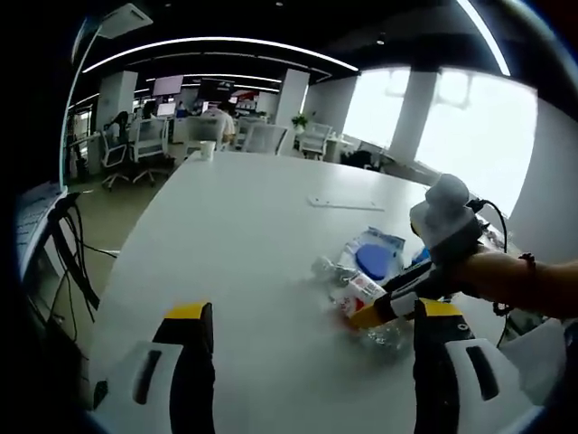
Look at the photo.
Q1. What's the range from the camera to the thin white strip at column 343, row 205? Give it in centimetres. Tell me briefly.
A1. It's roughly 59.2 centimetres from the lens.

Q2. Estimate the distance between the camera and the white paper cup at column 208, row 149. Give it in centimetres. Tell me briefly.
A2. About 68.2 centimetres.

Q3. Would you say the spot at pixel column 293, row 144 is behind the long white table at column 262, row 235, depth-wise, from the camera's view? Answer yes or no.
A3. yes

Q4. Determine the distance from the thin white strip at column 343, row 205 to the long white table at column 262, row 235. Give it in centimetres. Tell me briefly.
A4. Looks like 31.0 centimetres.

Q5. Depth estimate for the spot at pixel column 161, row 142, please. Give it in centimetres. Tell me briefly.
A5. Roughly 183.5 centimetres.

Q6. Which is farther out, the spot at pixel column 308, row 167 or the spot at pixel column 147, row 268? Tell me briefly.
A6. The spot at pixel column 308, row 167, it's more distant.

